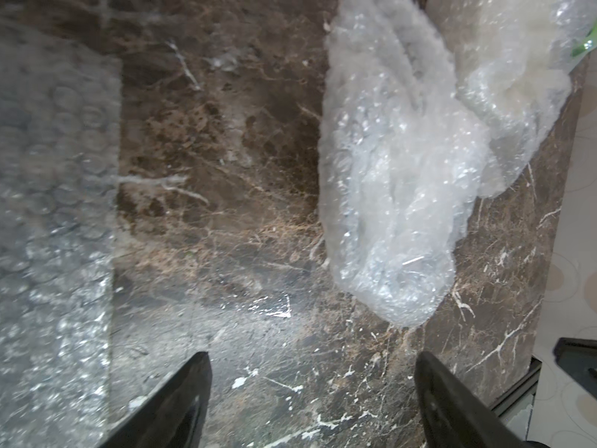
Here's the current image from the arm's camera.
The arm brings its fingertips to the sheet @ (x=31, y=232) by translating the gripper 0.135 m left, 0.031 m up and 0.043 m forward.
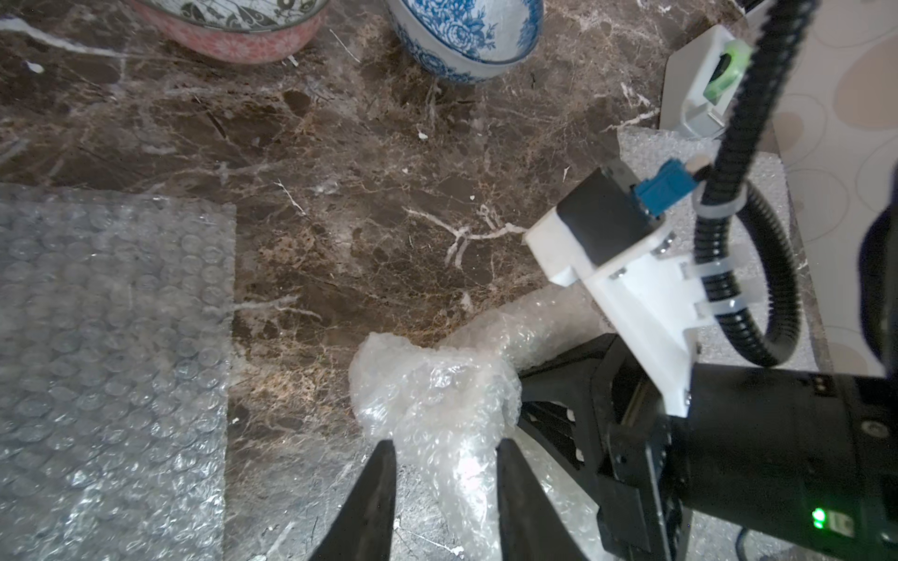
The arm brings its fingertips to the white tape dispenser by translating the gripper 0.272 m right, 0.109 m up and 0.315 m forward.
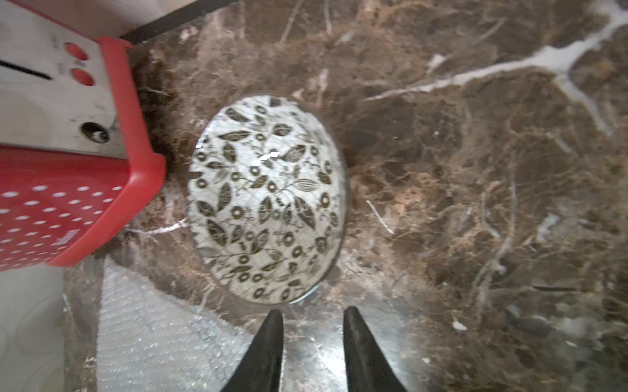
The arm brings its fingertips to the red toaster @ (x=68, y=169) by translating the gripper 0.193 m left, 0.028 m up and 0.098 m forward.
